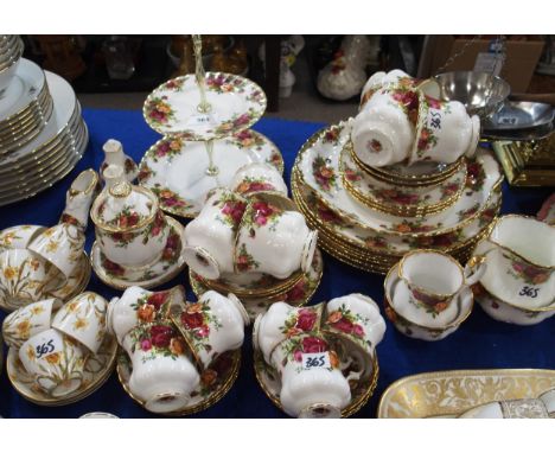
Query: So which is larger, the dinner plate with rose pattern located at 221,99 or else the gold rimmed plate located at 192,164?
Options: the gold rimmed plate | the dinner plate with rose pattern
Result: the gold rimmed plate
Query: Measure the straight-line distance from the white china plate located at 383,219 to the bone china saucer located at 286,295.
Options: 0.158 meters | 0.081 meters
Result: 0.158 meters
